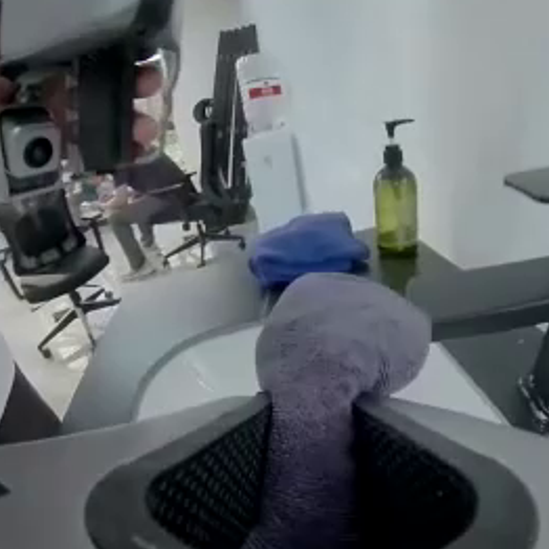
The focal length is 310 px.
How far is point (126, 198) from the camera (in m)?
2.04
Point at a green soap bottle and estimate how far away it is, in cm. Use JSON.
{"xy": [397, 185], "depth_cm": 40.0}
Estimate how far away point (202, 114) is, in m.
2.00
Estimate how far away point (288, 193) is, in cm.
187.7
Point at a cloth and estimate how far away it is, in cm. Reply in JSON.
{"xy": [317, 239], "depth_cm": 42.7}
